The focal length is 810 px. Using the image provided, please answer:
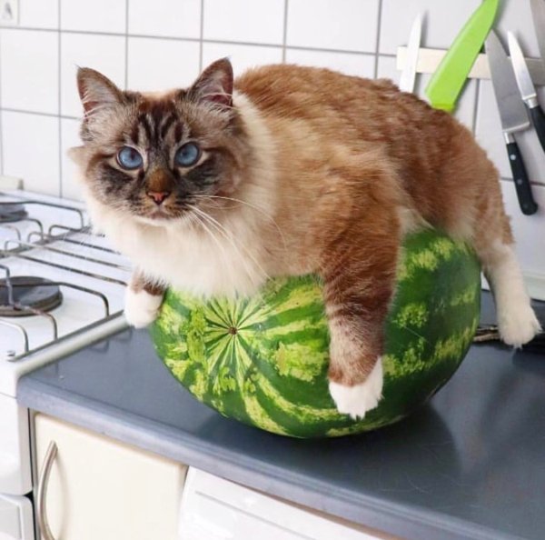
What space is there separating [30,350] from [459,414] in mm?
591

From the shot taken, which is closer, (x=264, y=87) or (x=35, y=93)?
(x=264, y=87)

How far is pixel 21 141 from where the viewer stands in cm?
195

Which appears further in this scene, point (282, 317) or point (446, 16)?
point (446, 16)

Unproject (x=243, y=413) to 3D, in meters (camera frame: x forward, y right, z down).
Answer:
(0.94, -0.03, 0.16)

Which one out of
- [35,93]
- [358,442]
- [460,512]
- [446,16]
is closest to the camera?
[460,512]

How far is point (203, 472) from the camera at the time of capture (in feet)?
3.12

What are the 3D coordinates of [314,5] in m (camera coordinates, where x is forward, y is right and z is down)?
(1.51, 0.08, -0.49)

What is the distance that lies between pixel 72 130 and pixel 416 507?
4.35 feet

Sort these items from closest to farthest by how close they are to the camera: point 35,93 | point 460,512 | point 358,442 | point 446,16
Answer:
point 460,512 < point 358,442 < point 446,16 < point 35,93

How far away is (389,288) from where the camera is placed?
90 centimetres

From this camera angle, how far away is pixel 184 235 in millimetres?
895

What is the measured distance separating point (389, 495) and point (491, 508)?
10 centimetres

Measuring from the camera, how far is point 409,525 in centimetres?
82

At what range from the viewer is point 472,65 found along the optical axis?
1.39 m

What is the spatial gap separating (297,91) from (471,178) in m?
0.28

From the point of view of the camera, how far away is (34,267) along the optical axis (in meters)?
1.48

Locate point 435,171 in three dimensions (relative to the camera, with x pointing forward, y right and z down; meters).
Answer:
(1.06, 0.21, -0.13)

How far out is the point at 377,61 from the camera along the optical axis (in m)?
1.48

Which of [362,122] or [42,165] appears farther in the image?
[42,165]

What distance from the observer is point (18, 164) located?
1980mm

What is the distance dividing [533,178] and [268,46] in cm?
56

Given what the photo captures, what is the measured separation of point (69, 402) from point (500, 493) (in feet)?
1.72
